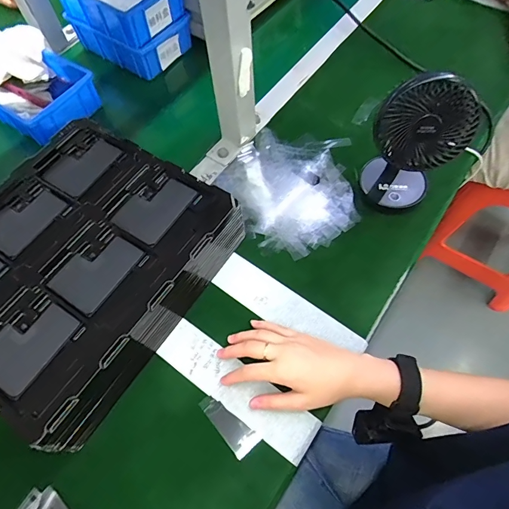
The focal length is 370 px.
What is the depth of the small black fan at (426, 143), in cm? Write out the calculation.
Edges: (465, 81), (364, 195)
Actual size ≈ 18.9 cm
Size in the image = √((465 − 364)² + (195 − 81)²) = 152 px
Distance from the camera = focal length × actual size ÷ size in the image = 370 × 18.9 ÷ 152 = 46.0 cm
